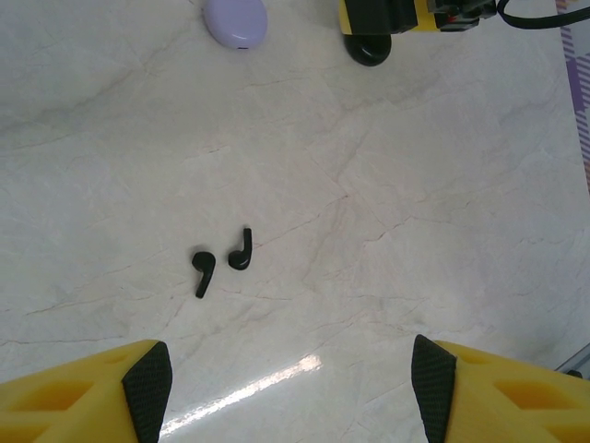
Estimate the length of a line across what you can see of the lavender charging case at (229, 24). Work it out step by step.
Real span: about 4.7 cm
Endpoints: (206, 24), (266, 24)
Span in the image = 266 - 206 = 60 px
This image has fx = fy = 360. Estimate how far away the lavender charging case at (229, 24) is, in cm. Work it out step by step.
Depth = focal length * real span / span in the image = 360 * 4.7 / 60 = 28.2 cm
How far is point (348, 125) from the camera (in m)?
0.34
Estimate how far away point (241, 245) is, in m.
0.28
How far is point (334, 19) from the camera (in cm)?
33.9
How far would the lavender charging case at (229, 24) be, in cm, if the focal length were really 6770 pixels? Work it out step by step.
Depth = focal length * real span / span in the image = 6770 * 4.7 / 60 = 530.3 cm
